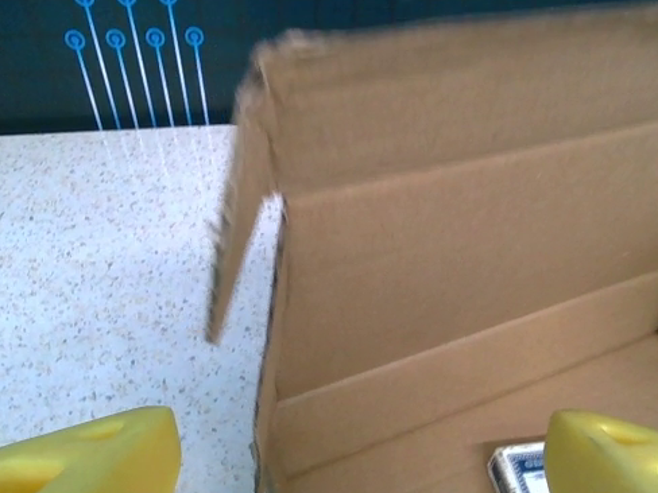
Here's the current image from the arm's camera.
1. Please compute the straight-line distance between the lid located at column 502, row 97 and pixel column 111, row 129. Report lengths in cm. Tell me briefly.
About 52.9 cm apart.
2. Pixel column 495, row 96 nearer to the lens than pixel column 233, row 442?
Yes
3. Need the farther of pixel column 378, row 249 and the lid located at column 502, row 97 from the camera. Tell me briefly.
Pixel column 378, row 249.
4. Depth of pixel column 610, row 96 from the viewer? Report lengths in cm. Tell me briefly.
Depth: 13.2 cm.
5. I wonder if pixel column 294, row 171 is further away from the camera than pixel column 111, row 129.
No
6. So how far is pixel column 378, row 249 from pixel column 233, row 442? Report lengths in cm. Tell me briefly.
Somewhere around 18.3 cm.
7. How far away from the viewer does pixel column 128, row 171 sit? Report lengths in cm. Answer in a sentence.
Its depth is about 48.8 cm.
8. Estimate the distance that separates pixel column 610, row 96 and pixel column 128, row 171. Report lengths in cm. Answer in a sentence.
They're about 44.0 cm apart.
